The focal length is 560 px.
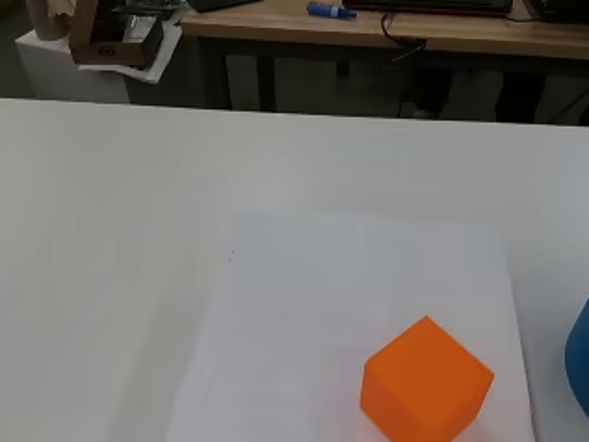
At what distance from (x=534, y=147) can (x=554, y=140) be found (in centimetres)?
3.2

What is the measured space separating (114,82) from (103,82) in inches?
1.49

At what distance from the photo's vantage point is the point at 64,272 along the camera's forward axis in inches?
22.43

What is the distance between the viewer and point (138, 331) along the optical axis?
1.698ft

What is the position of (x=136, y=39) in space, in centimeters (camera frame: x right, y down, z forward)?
(-41.1, -47.3, 148.2)

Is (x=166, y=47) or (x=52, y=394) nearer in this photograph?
(x=52, y=394)

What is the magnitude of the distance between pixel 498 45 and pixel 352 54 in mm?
303

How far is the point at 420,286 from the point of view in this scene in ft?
1.34

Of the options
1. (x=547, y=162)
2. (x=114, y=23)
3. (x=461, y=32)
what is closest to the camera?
(x=547, y=162)

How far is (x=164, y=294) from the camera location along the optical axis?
1.794 feet

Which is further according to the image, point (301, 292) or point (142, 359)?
point (142, 359)

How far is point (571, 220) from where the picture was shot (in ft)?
1.97

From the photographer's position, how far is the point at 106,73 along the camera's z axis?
157.1cm

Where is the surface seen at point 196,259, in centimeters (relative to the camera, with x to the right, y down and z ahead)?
(-10.1, 3.9, 57.7)

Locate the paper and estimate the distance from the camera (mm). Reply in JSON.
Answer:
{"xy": [350, 294], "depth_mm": 407}

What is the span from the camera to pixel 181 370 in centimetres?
48.8

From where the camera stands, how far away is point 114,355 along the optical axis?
0.50 m

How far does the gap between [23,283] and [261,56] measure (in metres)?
0.87

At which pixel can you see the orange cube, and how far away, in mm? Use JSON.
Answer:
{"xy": [424, 379], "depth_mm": 302}
